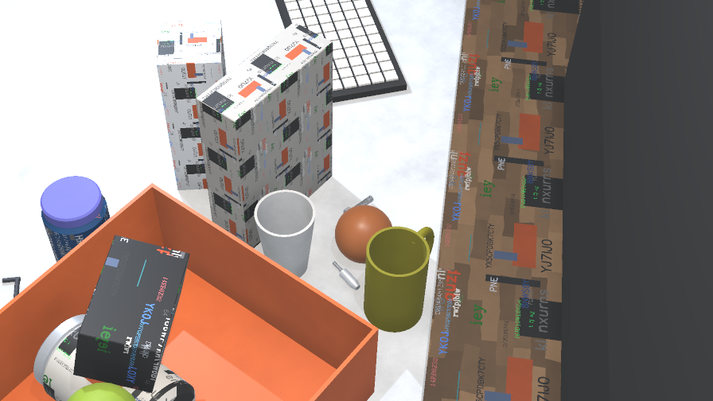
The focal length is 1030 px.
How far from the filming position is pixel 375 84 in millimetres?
1354

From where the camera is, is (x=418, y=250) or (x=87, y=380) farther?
(x=418, y=250)

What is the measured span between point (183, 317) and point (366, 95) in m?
0.406

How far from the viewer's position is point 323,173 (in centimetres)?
124.3

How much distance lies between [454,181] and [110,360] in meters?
1.431

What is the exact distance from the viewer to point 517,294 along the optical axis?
2087mm

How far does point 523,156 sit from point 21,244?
138.9 cm

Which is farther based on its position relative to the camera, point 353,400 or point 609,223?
point 609,223

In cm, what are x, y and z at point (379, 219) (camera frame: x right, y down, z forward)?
(2.6, 2.1, 114.4)

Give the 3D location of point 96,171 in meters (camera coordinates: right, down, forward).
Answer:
(-0.320, -0.036, 1.264)

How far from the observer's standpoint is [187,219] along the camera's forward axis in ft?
3.567

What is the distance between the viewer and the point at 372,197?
4.043 ft

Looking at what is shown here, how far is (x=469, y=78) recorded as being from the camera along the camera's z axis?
8.203 ft

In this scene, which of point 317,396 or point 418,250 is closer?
point 317,396

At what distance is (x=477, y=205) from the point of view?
2238mm

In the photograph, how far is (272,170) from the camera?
1.134 metres

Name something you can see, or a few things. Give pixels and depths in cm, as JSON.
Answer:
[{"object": "ball", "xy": [359, 231], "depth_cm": 113.4}, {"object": "mug", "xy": [396, 292], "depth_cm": 106.4}, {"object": "box", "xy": [268, 128], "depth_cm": 108.1}, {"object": "plug", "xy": [348, 277], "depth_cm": 115.5}]

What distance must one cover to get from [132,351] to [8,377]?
0.665ft
